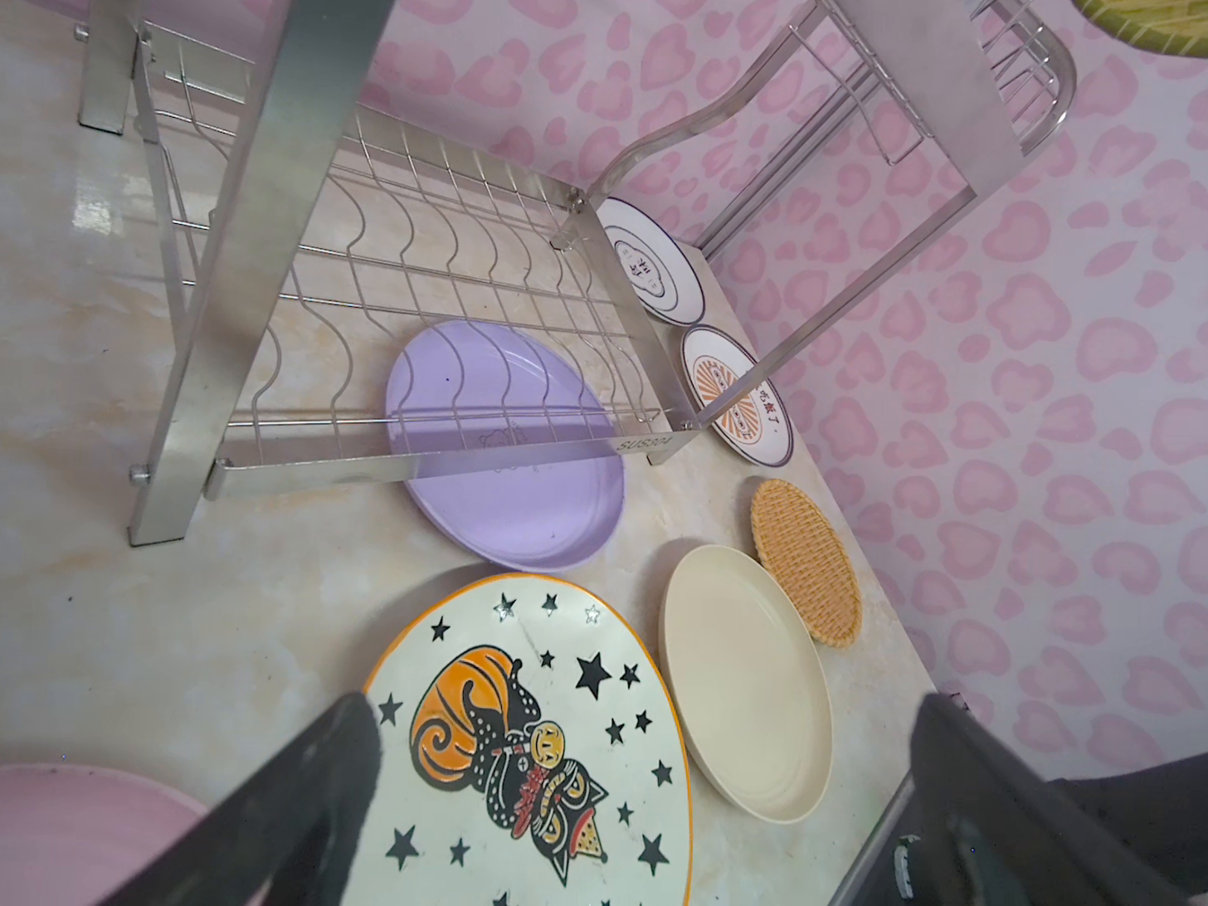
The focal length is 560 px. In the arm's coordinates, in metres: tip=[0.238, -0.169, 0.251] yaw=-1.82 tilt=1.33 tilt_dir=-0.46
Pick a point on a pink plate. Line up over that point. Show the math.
Pink plate: at (26, 835)
Where the gripper would land: (246, 897)
Gap right in the image ≈ -0.078 m
Gap up in the image ≈ 0.012 m
Image right, in the arm's axes = (cos(yaw), sin(yaw)) = (cos(-1.82), sin(-1.82)) = (-0.247, -0.969)
Image up, in the arm's axes = (-sin(yaw), cos(yaw)) = (0.969, -0.247)
Move = gap right · image right + gap up · image up = -0.078 · (-0.247, -0.969) + 0.012 · (0.969, -0.247) = (0.031, 0.073) m
New position = tip + move = (0.238, -0.169) + (0.031, 0.073) = (0.269, -0.096) m
Length of the move = √(0.031² + 0.073²) = 0.079 m
Lined up to begin with (within 0.02 m)? 0.079 ≥ 0.02, so no
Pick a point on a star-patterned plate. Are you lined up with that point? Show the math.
Star-patterned plate: at (535, 796)
Where the gripper would land: (246, 897)
Gap right in the image ≈ 0.122 m
Gap up in the image ≈ 0.047 m
Image right, in the arm's axes = (cos(yaw), sin(yaw)) = (cos(-1.82), sin(-1.82)) = (-0.247, -0.969)
Image up, in the arm's axes = (-sin(yaw), cos(yaw)) = (0.969, -0.247)
Move = gap right · image right + gap up · image up = 0.122 · (-0.247, -0.969) + 0.047 · (0.969, -0.247) = (0.015, -0.130) m
New position = tip + move = (0.238, -0.169) + (0.015, -0.130) = (0.253, -0.299) m
Length of the move = √(0.015² + (-0.130)²) = 0.131 m
Lined up (within 0.02 m)? 0.131 ≥ 0.02, so no
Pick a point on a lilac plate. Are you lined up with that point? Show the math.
Lilac plate: at (474, 375)
Where the gripper would land: (246, 897)
Gap right in the image ≈ 0.023 m
Gap up in the image ≈ 0.290 m
Image right, in the arm's axes = (cos(yaw), sin(yaw)) = (cos(-1.82), sin(-1.82)) = (-0.247, -0.969)
Image up, in the arm's axes = (-sin(yaw), cos(yaw)) = (0.969, -0.247)
Move = gap right · image right + gap up · image up = 0.023 · (-0.247, -0.969) + 0.290 · (0.969, -0.247) = (0.275, -0.094) m
New position = tip + move = (0.238, -0.169) + (0.275, -0.094) = (0.513, -0.263) m
Length of the move = √(0.275² + (-0.094)²) = 0.291 m
Lined up (within 0.02 m)? 0.291 ≥ 0.02, so no
